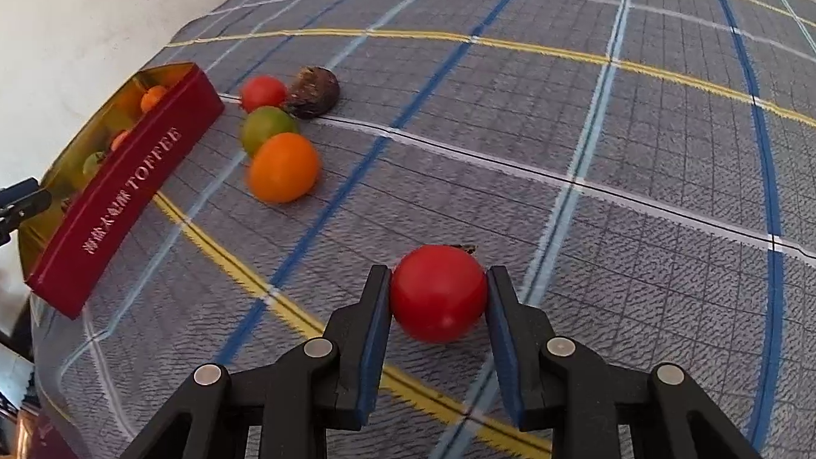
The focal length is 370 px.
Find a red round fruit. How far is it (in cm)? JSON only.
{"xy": [438, 301], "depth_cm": 9.7}
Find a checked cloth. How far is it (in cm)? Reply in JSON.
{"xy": [622, 133], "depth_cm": 17.6}
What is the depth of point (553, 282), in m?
0.14
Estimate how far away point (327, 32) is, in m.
0.34
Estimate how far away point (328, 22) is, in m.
0.36
